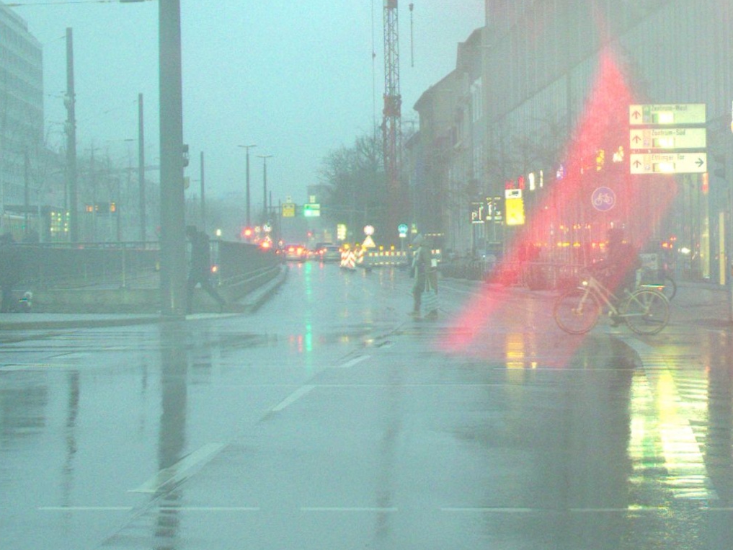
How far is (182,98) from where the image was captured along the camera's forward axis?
4564 cm

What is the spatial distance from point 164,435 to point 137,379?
1.02 meters

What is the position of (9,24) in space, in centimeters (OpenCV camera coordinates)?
(-570, -397, 3964)

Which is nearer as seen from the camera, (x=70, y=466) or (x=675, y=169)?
(x=70, y=466)

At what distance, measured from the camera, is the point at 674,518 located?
5660cm

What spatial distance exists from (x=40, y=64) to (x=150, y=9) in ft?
6.45

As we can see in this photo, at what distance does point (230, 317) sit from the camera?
1756 inches

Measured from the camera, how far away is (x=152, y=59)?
1567 inches

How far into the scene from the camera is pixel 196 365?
39852 mm

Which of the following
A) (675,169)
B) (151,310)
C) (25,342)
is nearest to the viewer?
(25,342)

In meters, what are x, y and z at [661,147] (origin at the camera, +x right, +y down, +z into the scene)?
(6.78, -2.92, 56.59)

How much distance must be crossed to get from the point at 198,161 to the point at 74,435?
7.84m

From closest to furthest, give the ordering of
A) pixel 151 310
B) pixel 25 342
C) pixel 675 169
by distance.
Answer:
pixel 25 342, pixel 151 310, pixel 675 169

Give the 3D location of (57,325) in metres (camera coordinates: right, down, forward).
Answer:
(-4.97, 0.81, 39.94)

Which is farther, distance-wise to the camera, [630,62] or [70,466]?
[630,62]

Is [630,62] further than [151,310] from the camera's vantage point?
Yes

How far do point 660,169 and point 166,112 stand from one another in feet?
63.8

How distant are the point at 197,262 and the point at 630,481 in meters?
14.9

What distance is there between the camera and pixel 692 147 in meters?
56.5

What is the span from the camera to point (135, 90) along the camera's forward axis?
39.9m

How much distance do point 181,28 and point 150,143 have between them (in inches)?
251

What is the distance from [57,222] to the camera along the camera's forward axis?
39.8 m

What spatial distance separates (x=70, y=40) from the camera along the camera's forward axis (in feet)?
130
